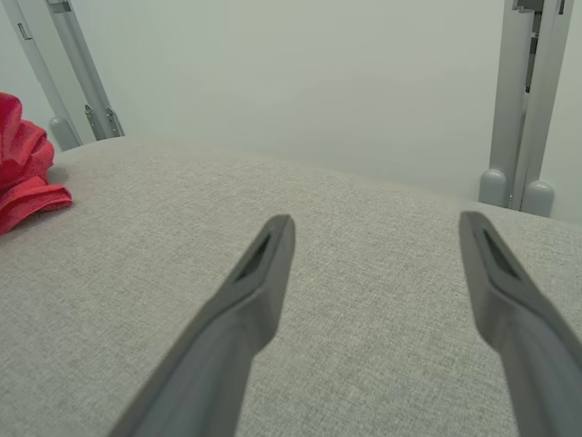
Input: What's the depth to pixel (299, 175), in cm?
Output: The depth is 40.5 centimeters.
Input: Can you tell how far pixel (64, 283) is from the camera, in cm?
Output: The depth is 31.4 centimeters.
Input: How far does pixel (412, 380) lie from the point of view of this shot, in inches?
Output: It's 7.8 inches away.
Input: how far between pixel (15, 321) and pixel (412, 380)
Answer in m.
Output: That's roughly 0.250 meters.
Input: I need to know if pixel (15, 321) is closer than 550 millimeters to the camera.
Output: Yes
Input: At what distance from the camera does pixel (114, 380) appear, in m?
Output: 0.236 meters or so.
